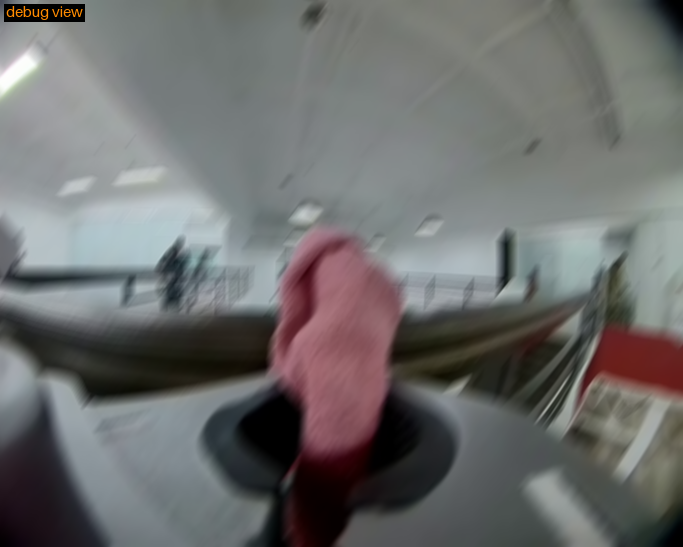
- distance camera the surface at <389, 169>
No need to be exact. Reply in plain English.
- The surface at <389, 169> sits about 4.0m away.
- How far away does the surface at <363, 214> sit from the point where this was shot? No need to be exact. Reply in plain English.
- Maybe 6.6m.
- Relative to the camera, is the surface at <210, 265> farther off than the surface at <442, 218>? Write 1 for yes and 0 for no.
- 1
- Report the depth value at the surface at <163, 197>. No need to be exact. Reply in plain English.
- Depth: 3.5m.
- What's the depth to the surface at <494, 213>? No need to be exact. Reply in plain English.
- It's about 3.6m away.
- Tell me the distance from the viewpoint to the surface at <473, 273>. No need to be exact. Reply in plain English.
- The camera is 4.5m from the surface at <473, 273>.
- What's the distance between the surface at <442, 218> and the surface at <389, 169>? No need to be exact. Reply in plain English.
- roughly 2.2m
